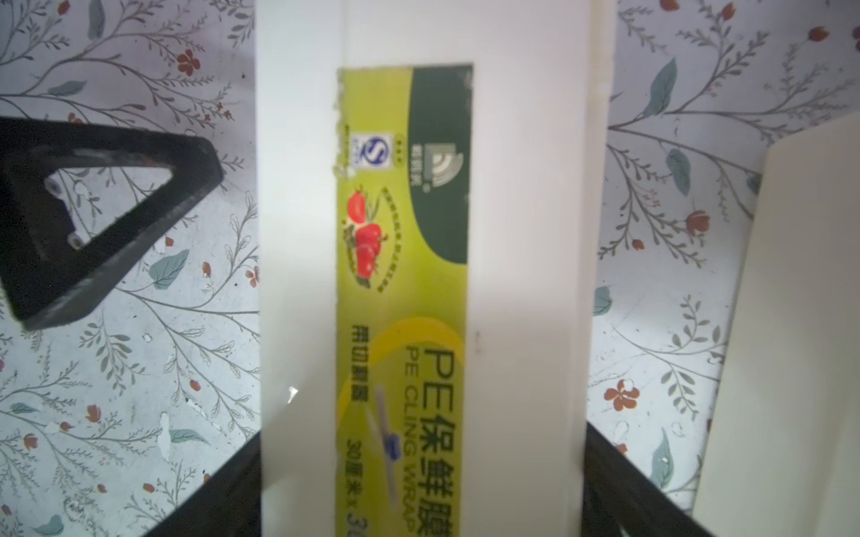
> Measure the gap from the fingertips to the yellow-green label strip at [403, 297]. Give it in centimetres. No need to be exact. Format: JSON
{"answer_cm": 5}
